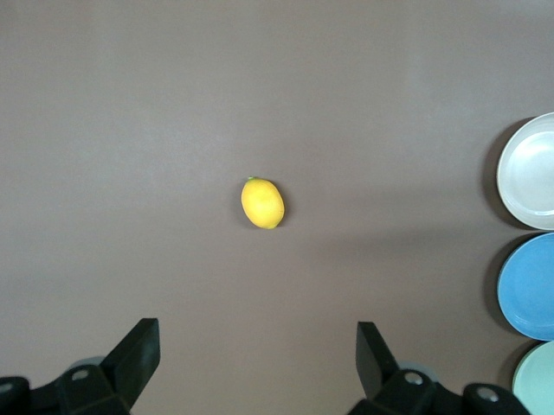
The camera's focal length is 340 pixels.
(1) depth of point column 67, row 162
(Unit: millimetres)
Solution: The depth is 565 mm.
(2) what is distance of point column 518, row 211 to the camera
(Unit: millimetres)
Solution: Roughly 549 mm.
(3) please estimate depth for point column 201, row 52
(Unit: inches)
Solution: Estimated at 21.4 in.
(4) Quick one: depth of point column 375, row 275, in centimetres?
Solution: Point column 375, row 275 sits about 57.9 cm away.
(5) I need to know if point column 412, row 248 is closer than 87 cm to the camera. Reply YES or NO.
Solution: YES
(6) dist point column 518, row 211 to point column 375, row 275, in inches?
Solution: Roughly 10.1 in in a straight line.
